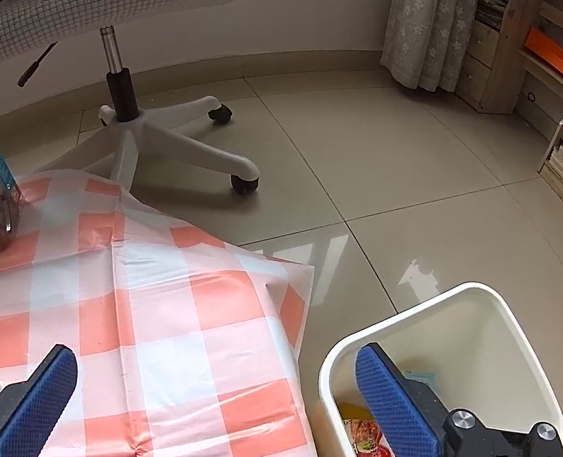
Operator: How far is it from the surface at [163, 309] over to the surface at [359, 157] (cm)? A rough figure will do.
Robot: Roughly 73 cm.
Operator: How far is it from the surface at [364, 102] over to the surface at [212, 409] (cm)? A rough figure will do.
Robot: Roughly 110 cm.
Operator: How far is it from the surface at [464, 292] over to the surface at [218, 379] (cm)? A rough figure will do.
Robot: Roughly 25 cm.
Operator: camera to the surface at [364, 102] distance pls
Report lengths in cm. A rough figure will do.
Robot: Its depth is about 111 cm.
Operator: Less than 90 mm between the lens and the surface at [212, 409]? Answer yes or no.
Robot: No
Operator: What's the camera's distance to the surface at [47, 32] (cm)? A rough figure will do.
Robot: That's 27 cm.
